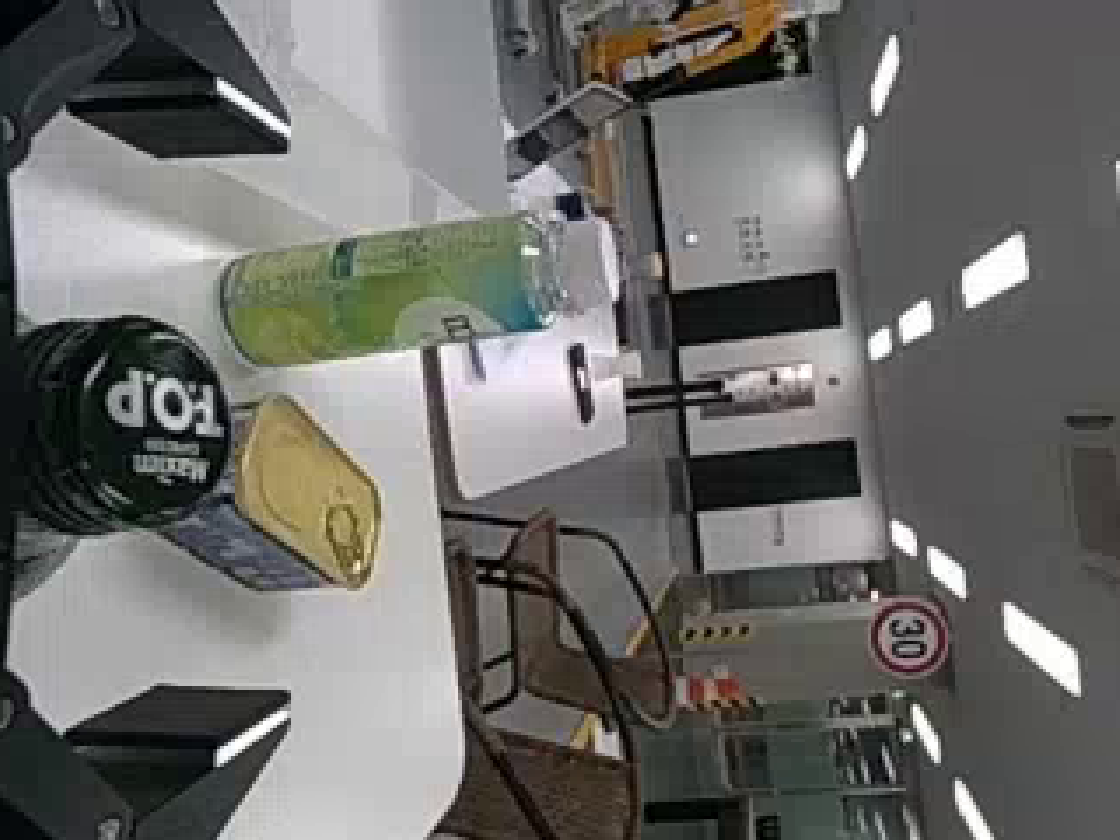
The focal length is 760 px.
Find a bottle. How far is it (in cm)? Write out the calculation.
Pixel: (463, 281)
Endpoints: (226, 317), (617, 258)
Span in pixels = √((617 − 226)² + (317 − 258)²) = 395 px
Actual span ≈ 18.1 cm
Distance = focal length × actual span ÷ span in pixels = 760 × 18.1 ÷ 395 = 34.8 cm
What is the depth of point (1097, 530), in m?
3.77
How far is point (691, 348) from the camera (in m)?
10.96
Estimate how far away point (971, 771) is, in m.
6.98
